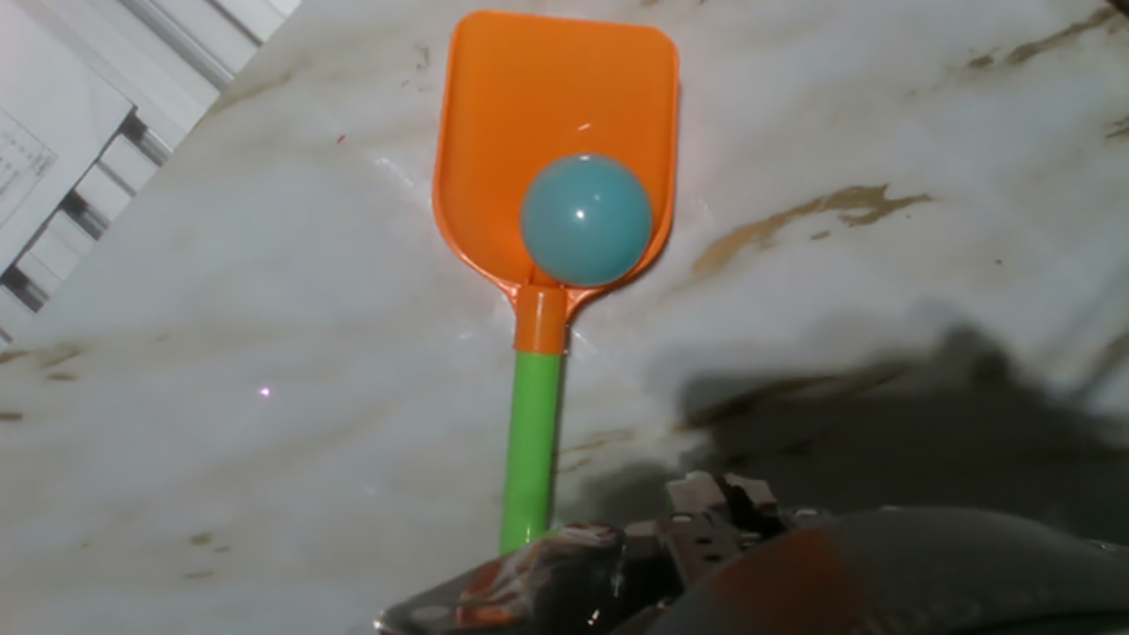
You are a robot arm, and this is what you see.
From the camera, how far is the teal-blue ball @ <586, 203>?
309 millimeters
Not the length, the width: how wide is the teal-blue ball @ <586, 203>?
52 millimeters
